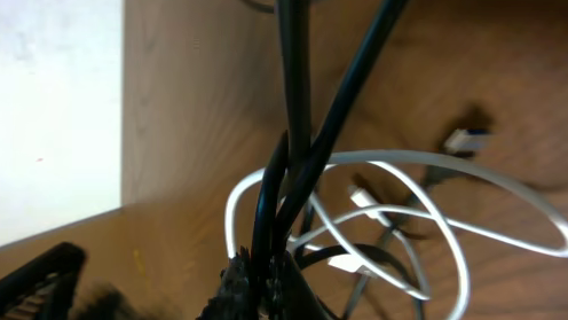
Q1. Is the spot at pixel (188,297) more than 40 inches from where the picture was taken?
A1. No

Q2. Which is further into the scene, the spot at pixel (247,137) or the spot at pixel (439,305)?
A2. spot at pixel (247,137)

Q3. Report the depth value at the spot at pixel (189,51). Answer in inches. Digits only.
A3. 14.7

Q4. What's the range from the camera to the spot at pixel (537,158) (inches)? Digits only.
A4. 5.8

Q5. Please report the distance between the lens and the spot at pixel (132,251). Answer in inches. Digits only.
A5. 39.8

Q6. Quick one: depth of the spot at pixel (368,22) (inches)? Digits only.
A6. 7.5

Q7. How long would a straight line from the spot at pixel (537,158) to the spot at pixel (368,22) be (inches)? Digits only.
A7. 3.8

